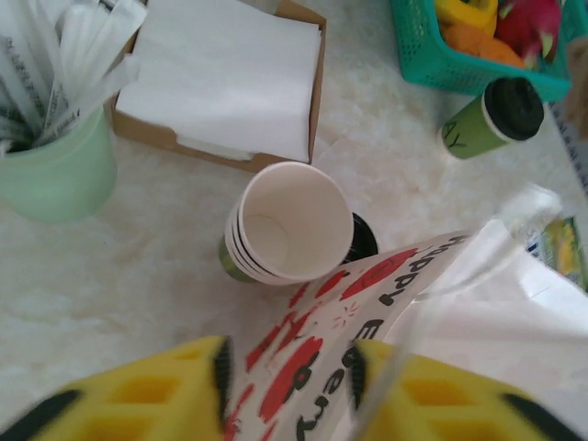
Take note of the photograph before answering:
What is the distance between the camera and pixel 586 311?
0.650ft

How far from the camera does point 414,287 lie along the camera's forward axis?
17.6 cm

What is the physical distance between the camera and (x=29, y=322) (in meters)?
0.318

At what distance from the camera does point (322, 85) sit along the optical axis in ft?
1.639

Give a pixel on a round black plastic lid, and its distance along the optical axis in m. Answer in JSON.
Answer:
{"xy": [515, 108], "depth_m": 0.444}

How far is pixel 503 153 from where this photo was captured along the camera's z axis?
603 millimetres

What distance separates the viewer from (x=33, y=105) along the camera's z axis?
0.792 ft

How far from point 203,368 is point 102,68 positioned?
7.81 inches

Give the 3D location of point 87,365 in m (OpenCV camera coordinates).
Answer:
(-0.182, 0.129, 0.326)

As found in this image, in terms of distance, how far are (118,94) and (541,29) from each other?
0.639 meters

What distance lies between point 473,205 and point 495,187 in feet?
0.212

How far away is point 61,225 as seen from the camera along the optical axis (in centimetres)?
34.5

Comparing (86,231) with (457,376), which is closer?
(457,376)

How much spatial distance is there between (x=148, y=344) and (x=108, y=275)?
7.8 centimetres

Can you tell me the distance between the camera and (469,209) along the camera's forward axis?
1.781 ft

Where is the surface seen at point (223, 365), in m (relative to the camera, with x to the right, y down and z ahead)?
(-0.016, 0.036, 0.091)

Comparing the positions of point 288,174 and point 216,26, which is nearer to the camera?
point 288,174

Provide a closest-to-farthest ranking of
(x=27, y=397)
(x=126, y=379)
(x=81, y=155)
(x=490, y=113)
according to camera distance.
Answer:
(x=126, y=379)
(x=81, y=155)
(x=27, y=397)
(x=490, y=113)
